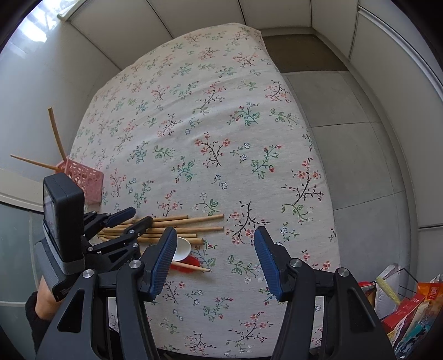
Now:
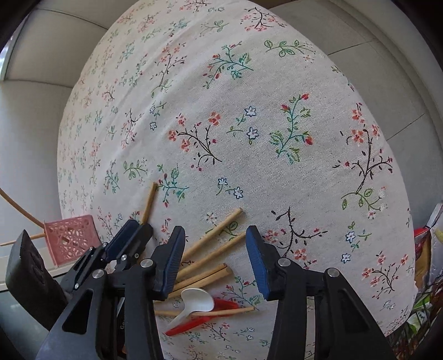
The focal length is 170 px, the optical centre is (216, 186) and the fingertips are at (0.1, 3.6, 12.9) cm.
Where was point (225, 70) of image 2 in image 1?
[243, 118]
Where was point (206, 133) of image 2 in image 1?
[218, 149]
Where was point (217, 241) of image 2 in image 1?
[201, 212]
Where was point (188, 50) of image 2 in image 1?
[227, 94]
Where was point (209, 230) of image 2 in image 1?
[199, 203]
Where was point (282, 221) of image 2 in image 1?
[243, 208]
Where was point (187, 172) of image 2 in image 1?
[199, 166]
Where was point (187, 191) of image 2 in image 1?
[195, 177]
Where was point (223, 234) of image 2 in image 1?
[206, 208]
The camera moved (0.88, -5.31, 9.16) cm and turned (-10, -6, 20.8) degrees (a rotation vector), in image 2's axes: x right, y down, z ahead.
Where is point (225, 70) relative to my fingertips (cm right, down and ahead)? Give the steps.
Match in image 1: (243, 118)
Lens distortion: too large to triangulate
Depth: about 12.5 cm
Right of the camera: about 0.8 cm
Down from the camera: about -10.4 cm
From the fingertips = (right, down, depth) - fingertips = (0.8, -10.4, 12.5) - (0.1, 3.6, 12.9) = (0.7, -14.0, -0.4) cm
Is that point where the fingertips would close? no
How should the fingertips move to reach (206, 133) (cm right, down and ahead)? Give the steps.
Match in image 1: (218, 149)
Lens distortion: small
Corrected for the turn = (218, 149) rotated by (10, 6, -20.8) degrees = (216, 115)
Shift in y = 115 - 133 = -18 px
Pixels from centre = 115 - 186 = -71 px
Depth = (focal length * move down - pixels from centre * move ahead) / shift = (170 * (-5.31) - (-71) * 9.16) / (-18) = (-902.7 - (-650.36)) / (-18) = -252.34 / (-18) = 14.0 cm
Right of the camera: about -0.9 cm
Down from the camera: about -4.6 cm
From the fingertips = (right, down, depth) - fingertips = (-0.9, -4.6, 14.0) - (0.1, 3.6, 12.9) = (-1.0, -8.2, 1.1) cm
Is that point where the fingertips would close? no
